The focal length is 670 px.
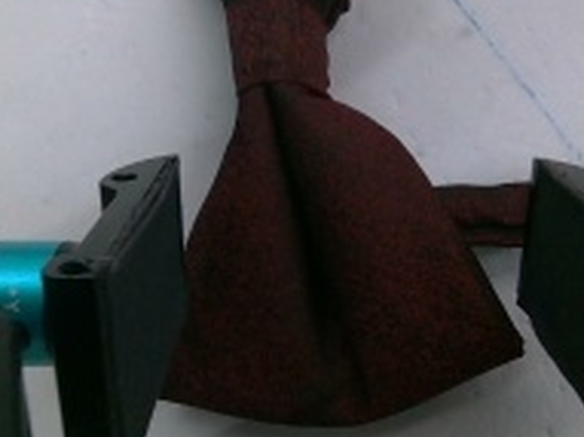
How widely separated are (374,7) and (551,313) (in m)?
0.07

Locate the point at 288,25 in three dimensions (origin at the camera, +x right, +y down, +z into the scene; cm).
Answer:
(-0.1, -3.3, 11.3)

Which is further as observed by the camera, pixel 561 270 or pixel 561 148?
pixel 561 148

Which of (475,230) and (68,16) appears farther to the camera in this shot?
(68,16)

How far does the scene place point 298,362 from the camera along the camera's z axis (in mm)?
109

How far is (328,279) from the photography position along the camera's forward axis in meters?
0.11

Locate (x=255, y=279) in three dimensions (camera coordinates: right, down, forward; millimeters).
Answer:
(-6, 10, 108)

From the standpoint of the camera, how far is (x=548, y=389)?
11.5 cm

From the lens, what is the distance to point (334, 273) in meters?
0.11

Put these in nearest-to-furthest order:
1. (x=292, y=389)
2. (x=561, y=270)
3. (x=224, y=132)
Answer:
(x=561, y=270)
(x=292, y=389)
(x=224, y=132)

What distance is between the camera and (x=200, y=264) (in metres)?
0.10

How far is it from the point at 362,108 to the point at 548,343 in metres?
0.06

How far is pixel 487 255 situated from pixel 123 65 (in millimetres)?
80

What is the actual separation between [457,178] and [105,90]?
0.07m

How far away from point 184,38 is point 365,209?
5.8 centimetres

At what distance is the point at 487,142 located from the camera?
12.3cm

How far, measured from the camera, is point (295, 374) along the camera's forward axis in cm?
10.9

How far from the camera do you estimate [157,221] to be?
0.09m

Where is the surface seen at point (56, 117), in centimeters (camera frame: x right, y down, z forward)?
(-4.8, -2.1, 13.4)

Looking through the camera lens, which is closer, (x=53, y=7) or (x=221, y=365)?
(x=221, y=365)

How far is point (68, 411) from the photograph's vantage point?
0.236ft

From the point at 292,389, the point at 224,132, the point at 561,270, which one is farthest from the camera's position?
the point at 224,132

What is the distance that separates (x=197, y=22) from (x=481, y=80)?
58 mm
